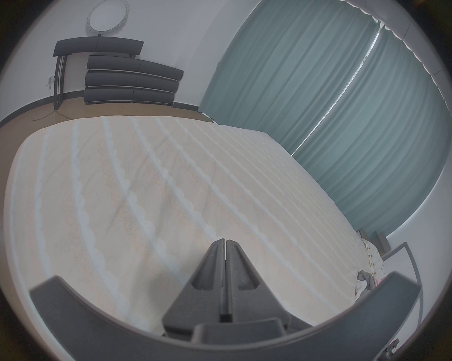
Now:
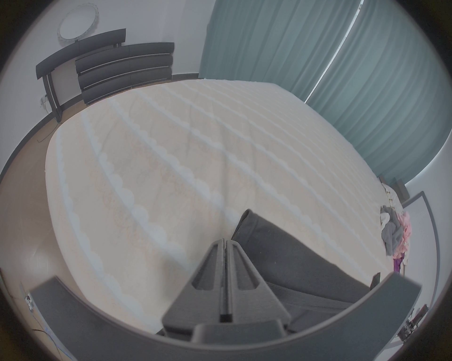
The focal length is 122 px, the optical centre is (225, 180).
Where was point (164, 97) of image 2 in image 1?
[125, 137]
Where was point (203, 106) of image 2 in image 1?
[163, 158]
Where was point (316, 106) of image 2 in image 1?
[303, 159]
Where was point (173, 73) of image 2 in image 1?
[175, 100]
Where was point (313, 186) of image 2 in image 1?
[272, 282]
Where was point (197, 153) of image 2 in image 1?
[120, 235]
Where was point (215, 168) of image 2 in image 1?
[135, 261]
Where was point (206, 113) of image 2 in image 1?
[160, 170]
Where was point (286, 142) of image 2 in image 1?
[252, 219]
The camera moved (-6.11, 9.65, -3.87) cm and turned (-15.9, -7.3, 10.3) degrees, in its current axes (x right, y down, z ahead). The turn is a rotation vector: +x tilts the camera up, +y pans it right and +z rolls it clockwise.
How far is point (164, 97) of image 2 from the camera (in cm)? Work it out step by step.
Match in image 1: (125, 137)
Lens distortion: too large to triangulate
Depth by eye ≈ 26.2 cm
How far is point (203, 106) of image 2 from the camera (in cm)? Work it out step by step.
Match in image 1: (163, 158)
Lens distortion: too large to triangulate
Depth by eye ≈ 28.1 cm
